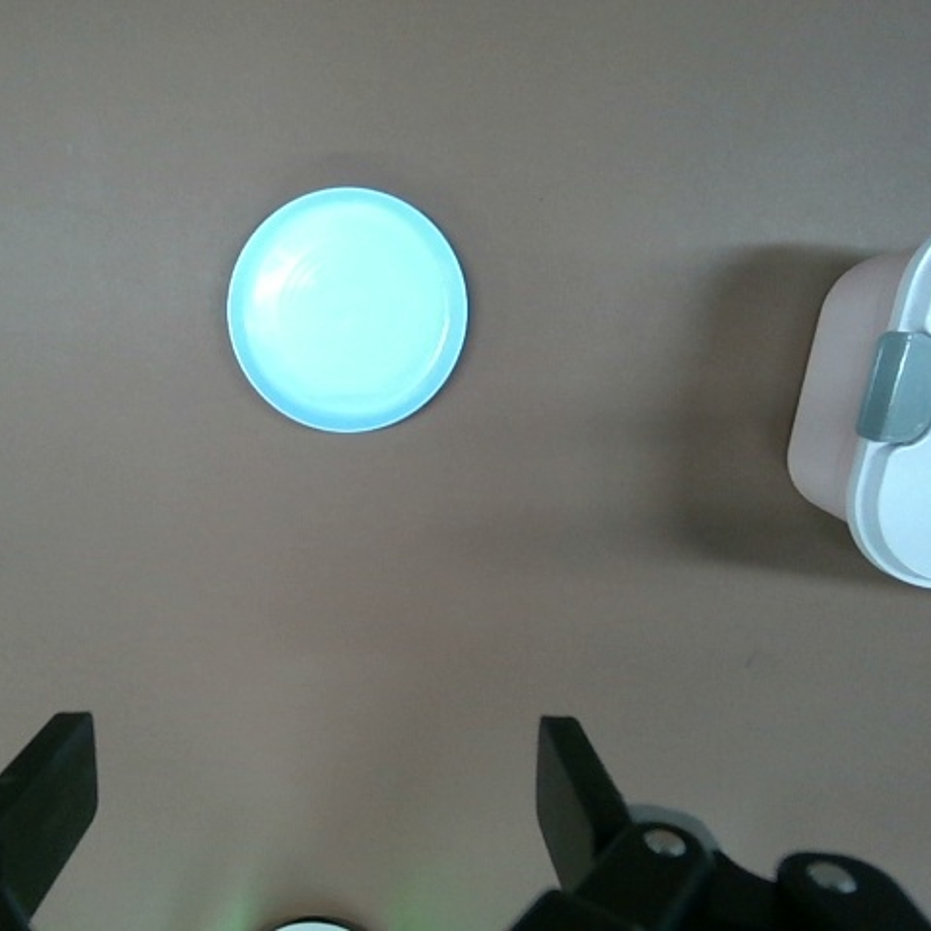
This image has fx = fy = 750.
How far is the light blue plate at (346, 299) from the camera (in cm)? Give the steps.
Physical size ≈ 18.4 cm
Edges: (348, 189), (348, 431)
Size in pixels = 431 - 189 = 242 px
Distance = focal length · physical size / size in pixels = 750 · 18.4 / 242 = 57.0 cm
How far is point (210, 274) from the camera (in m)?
0.596
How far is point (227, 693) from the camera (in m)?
0.667
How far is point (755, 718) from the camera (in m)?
0.649
